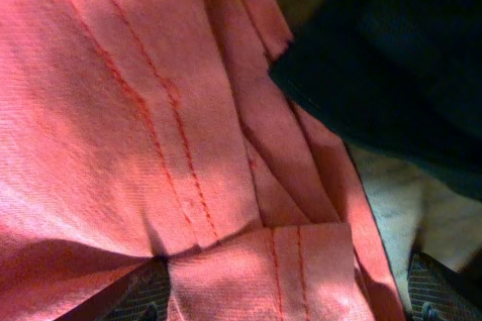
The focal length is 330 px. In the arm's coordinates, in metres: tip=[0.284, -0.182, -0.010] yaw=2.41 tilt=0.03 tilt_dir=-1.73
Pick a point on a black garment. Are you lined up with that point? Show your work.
Black garment: at (452, 72)
Spot straight below the gripper: (285, 281)
Offset right in the image ≈ 0.032 m
Offset up in the image ≈ 0.061 m
Image right, in the arm's axes = (cos(yaw), sin(yaw)) = (cos(2.41), sin(2.41)) = (-0.744, 0.668)
Image up, in the arm's axes = (-sin(yaw), cos(yaw)) = (-0.668, -0.744)
Move = offset right * image right + offset up * image up = 0.032 * (-0.744, 0.668) + 0.061 * (-0.668, -0.744) = (-0.065, -0.024) m
New position = tip + move = (0.284, -0.182) + (-0.065, -0.024) = (0.219, -0.206) m
Distance to move = sqrt((-0.065)^2 + (-0.024)^2) = 0.069 m
Lined up (within 0.02 m)? 0.069 >= 0.02, so no
